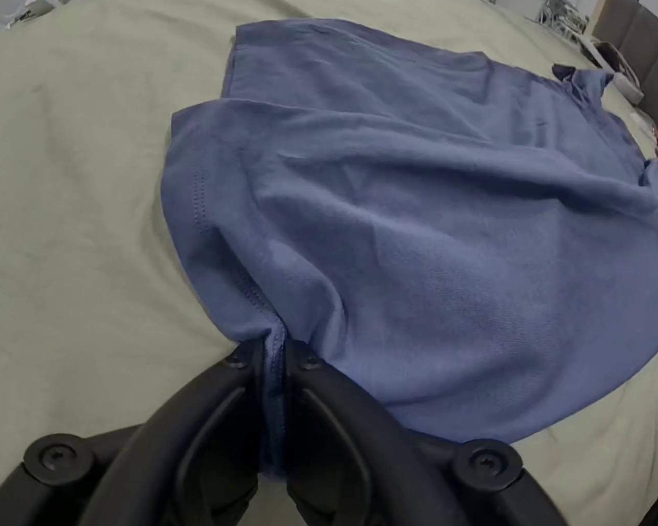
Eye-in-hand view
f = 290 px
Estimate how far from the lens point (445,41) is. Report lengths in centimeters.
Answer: approximately 25.9 cm
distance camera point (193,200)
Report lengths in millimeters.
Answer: approximately 115 mm
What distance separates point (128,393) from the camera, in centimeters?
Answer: approximately 8.2 cm
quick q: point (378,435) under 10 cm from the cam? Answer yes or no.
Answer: yes
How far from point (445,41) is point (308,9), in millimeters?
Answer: approximately 164 mm
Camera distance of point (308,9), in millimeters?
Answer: approximately 243 mm
